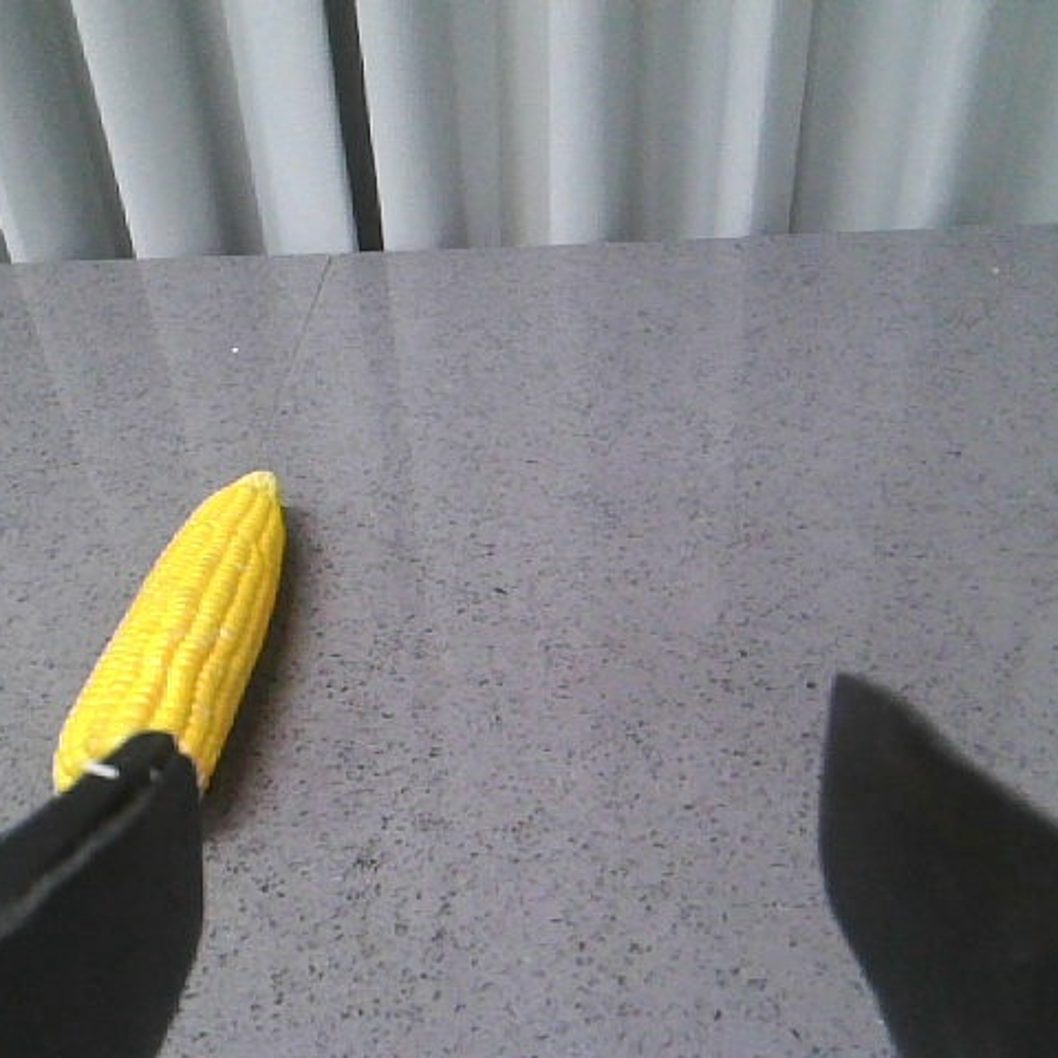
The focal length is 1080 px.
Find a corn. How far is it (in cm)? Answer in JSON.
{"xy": [173, 671], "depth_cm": 34.5}
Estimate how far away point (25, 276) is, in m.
0.722
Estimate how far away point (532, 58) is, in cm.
67.1
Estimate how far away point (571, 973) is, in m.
0.306
